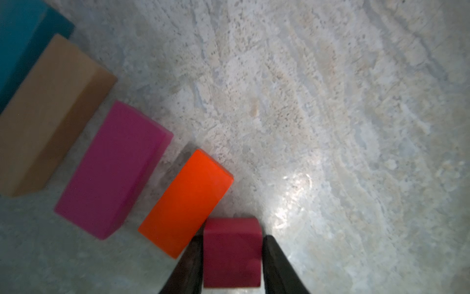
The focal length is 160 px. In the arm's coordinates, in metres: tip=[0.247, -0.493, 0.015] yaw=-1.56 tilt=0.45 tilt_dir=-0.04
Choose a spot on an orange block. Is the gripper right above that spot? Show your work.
Orange block: at (186, 201)
Spot straight below the gripper: (232, 243)
Error right in the image ≈ -0.022 m
Error up in the image ≈ 0.027 m
Image right, in the arm's axes = (cos(yaw), sin(yaw)) = (cos(-1.56), sin(-1.56)) = (0.011, -1.000)
Image up, in the arm's axes = (-sin(yaw), cos(yaw)) = (1.000, 0.011)
Move = error right × image right + error up × image up = -0.022 × (0.011, -1.000) + 0.027 × (1.000, 0.011) = (0.027, 0.022) m
Goal = tip + move = (0.247, -0.493) + (0.027, 0.022) = (0.274, -0.471) m
Length of the move = √(0.027² + 0.022²) = 0.035 m
Lined up (within 0.02 m)? 0.035 ≥ 0.02, so no
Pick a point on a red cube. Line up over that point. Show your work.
Red cube: at (232, 252)
Spot straight below the gripper: (232, 243)
Error right in the image ≈ 0.000 m
Error up in the image ≈ 0.003 m
Image right, in the arm's axes = (cos(yaw), sin(yaw)) = (cos(-1.56), sin(-1.56)) = (0.011, -1.000)
Image up, in the arm's axes = (-sin(yaw), cos(yaw)) = (1.000, 0.011)
Move = error right × image right + error up × image up = 0.000 × (0.011, -1.000) + 0.003 × (1.000, 0.011) = (0.003, 0.000) m
Goal = tip + move = (0.247, -0.493) + (0.003, 0.000) = (0.250, -0.493) m
Length of the move = √(0.003² + 0.000²) = 0.003 m
Lined up already (within 0.02 m)? 0.003 < 0.02, so yes
